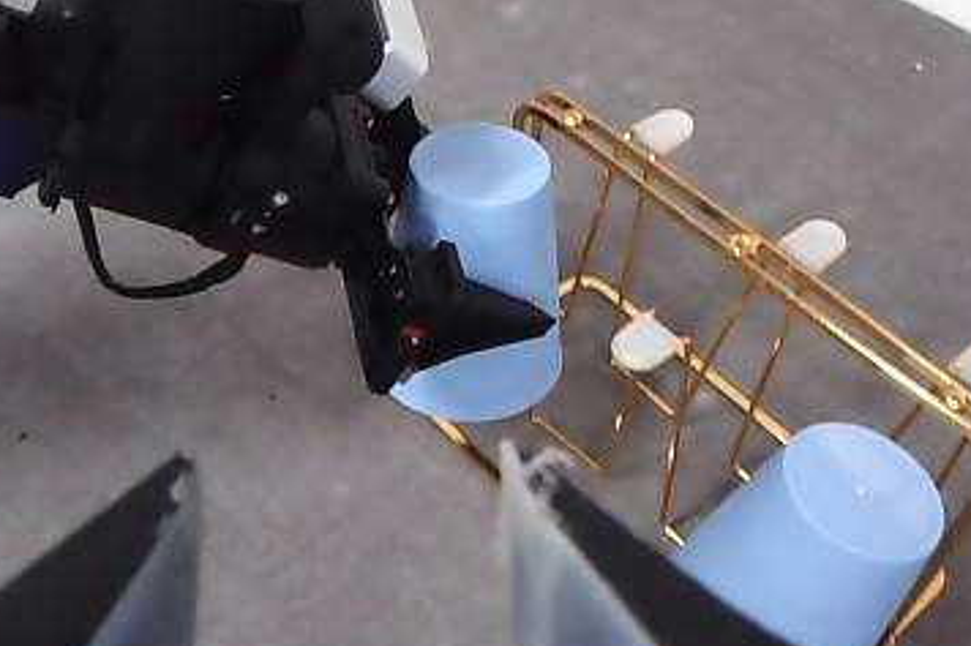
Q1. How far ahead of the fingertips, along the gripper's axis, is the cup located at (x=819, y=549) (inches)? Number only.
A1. 8.9

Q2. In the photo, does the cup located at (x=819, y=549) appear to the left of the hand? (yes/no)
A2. no

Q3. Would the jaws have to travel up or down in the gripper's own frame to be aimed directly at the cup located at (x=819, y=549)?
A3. down

